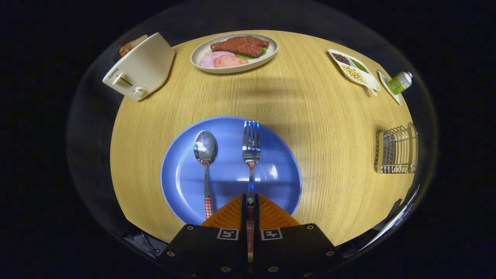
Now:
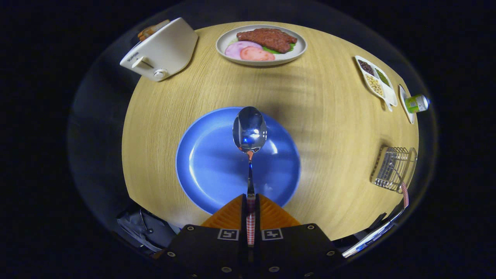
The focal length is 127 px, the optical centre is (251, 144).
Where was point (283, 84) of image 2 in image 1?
[260, 87]
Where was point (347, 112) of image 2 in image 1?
[332, 105]
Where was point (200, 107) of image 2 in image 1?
[179, 123]
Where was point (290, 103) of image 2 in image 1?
[270, 105]
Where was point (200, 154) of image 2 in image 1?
[185, 172]
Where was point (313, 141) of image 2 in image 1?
[303, 140]
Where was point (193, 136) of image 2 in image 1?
[174, 152]
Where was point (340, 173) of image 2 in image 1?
[341, 168]
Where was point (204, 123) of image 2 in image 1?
[183, 136]
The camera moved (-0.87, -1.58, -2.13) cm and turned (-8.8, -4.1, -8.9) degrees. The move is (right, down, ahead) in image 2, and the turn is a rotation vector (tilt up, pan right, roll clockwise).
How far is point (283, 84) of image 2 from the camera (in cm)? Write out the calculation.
In image 1: (260, 87)
Lens distortion: too large to triangulate
Depth by eye ≈ 20.7 cm
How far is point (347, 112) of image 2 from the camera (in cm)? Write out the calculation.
In image 1: (332, 105)
Lens distortion: too large to triangulate
Depth by eye ≈ 18.9 cm
